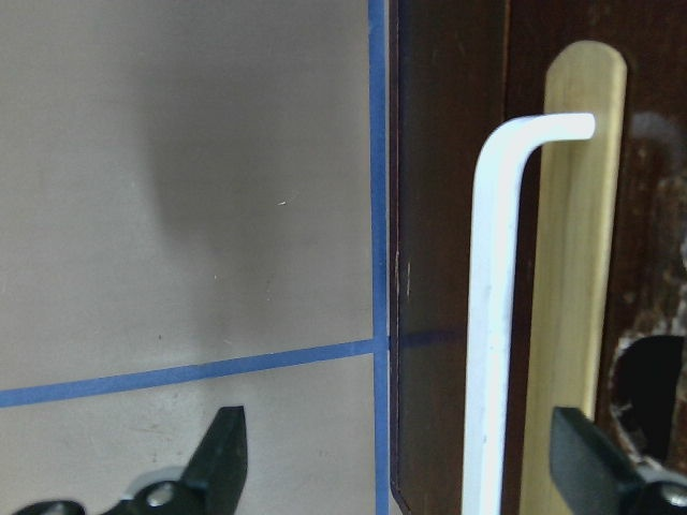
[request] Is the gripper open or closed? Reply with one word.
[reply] Open
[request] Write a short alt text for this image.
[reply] A robot gripper near a white handle on dark wood, beside a greyish surface with blue tape.
[request] How far away from the viewer does the white handle seen at (494, 322) sit?
[reply] It's roughly 6.1 inches from the lens.
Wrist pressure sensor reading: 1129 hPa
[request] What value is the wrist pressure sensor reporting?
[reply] The wrist pressure sensor is reporting 1129 hPa.
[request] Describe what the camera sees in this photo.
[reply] A white bent handle sits in front of a pale wooden strip on a dark brown wooden surface, with a dark hole at the right. To the left is a plain greyish-tan surface marked with lines of blue tape. Two black gripper fingers show at the bottom of the view.
